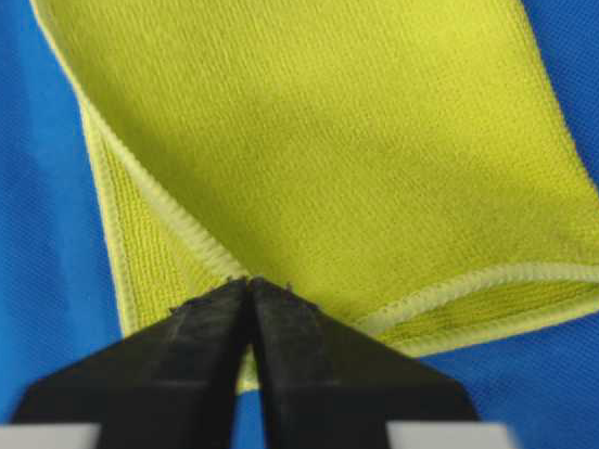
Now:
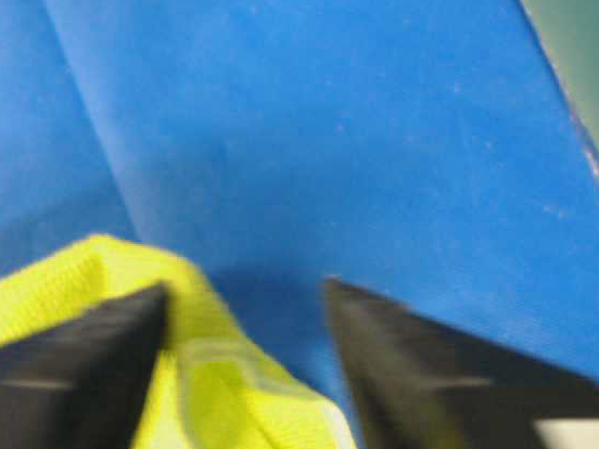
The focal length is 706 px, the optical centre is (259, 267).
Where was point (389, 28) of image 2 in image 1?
out of view
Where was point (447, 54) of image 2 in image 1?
out of view
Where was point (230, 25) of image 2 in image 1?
out of view
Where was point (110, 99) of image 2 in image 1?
out of view
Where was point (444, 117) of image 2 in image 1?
out of view
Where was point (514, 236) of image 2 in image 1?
out of view
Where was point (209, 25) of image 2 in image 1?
out of view
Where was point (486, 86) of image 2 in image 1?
out of view
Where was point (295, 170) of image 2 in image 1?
out of view
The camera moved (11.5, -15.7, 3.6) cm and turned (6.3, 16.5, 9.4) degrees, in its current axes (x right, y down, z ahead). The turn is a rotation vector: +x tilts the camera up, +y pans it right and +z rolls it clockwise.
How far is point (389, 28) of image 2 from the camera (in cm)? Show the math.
Match in image 1: out of view, so can't triangulate
Depth by eye ≈ 28.3 cm
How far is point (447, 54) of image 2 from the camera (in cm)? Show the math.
Match in image 1: out of view, so can't triangulate
Depth by eye ≈ 28.4 cm
